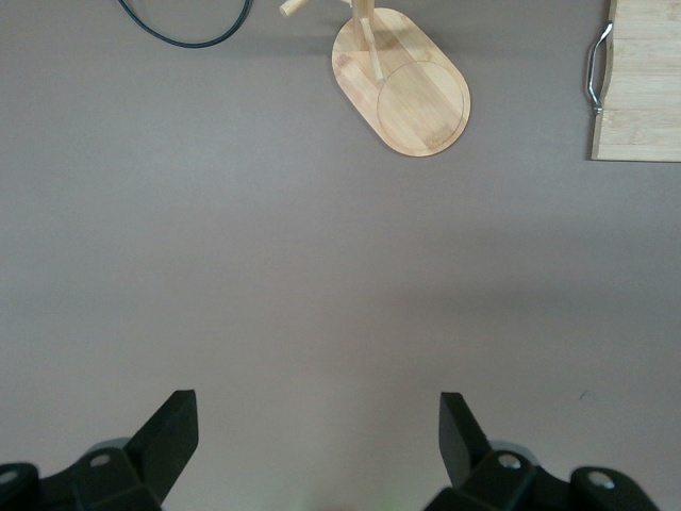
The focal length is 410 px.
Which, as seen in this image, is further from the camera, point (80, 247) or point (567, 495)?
point (80, 247)

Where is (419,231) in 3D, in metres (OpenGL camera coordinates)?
(0.113, 0.043, -0.612)

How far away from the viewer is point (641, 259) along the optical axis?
23.74 inches

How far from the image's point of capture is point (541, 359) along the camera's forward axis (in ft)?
2.086

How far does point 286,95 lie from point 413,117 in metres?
0.183

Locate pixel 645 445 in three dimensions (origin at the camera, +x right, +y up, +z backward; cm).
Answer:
(48.0, -29.5, -65.1)

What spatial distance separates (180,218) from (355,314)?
0.305 meters

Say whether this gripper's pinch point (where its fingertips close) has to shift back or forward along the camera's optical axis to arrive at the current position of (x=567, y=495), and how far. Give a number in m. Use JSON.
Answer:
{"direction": "back", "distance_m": 0.067}

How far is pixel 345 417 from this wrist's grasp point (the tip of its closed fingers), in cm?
54.0

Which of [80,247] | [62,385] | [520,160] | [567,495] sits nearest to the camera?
[567,495]

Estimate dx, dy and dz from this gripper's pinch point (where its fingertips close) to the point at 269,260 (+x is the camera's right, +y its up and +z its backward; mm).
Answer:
(-103, 62, -466)

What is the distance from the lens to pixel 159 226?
0.629 meters

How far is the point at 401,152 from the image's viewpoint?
0.593 m

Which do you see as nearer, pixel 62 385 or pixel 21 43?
pixel 21 43

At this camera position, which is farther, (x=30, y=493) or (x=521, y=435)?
(x=521, y=435)

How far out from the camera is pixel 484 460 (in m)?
0.109

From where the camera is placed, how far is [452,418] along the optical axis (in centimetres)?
12.9

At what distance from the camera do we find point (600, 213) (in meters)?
0.595

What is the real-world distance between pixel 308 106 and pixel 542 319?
0.472 metres

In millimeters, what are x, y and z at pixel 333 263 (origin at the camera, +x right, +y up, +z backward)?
(-15, -5, -626)

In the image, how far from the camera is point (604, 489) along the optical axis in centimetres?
9.2

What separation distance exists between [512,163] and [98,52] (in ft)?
2.026

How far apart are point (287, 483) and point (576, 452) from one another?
1.560 feet

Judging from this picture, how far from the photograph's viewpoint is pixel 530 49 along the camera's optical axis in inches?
22.15

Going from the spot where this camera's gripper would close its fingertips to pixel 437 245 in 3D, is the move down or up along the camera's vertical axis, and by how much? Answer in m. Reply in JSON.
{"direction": "up", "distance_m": 0.084}

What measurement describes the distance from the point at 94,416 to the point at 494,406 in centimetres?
66.2

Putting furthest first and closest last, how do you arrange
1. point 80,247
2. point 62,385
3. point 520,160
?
1. point 62,385
2. point 80,247
3. point 520,160
